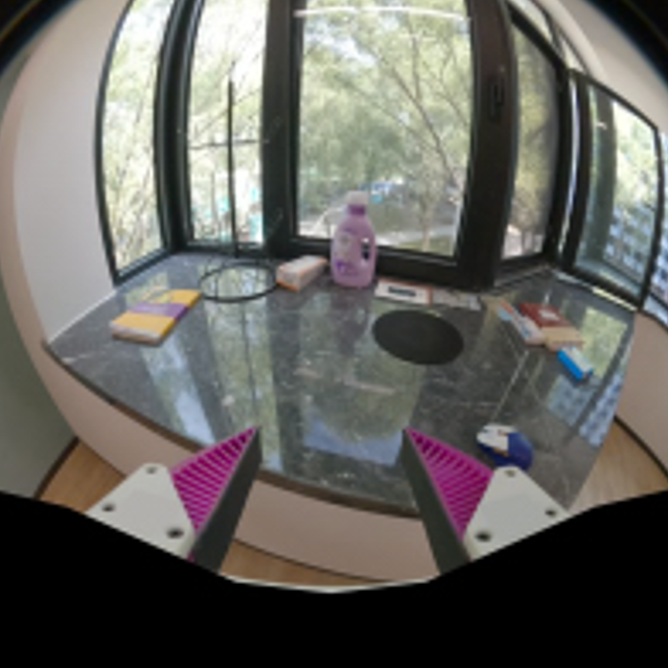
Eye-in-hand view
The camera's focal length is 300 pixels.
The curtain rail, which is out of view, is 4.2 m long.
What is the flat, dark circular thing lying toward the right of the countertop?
It looks like a round black mat.
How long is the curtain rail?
4.2 m
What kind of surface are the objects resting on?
A shiny dark grey, marble-like windowsill counter
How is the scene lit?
It is lit by bright daylight coming through the windows.
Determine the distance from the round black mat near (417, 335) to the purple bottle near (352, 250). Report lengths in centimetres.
30.4
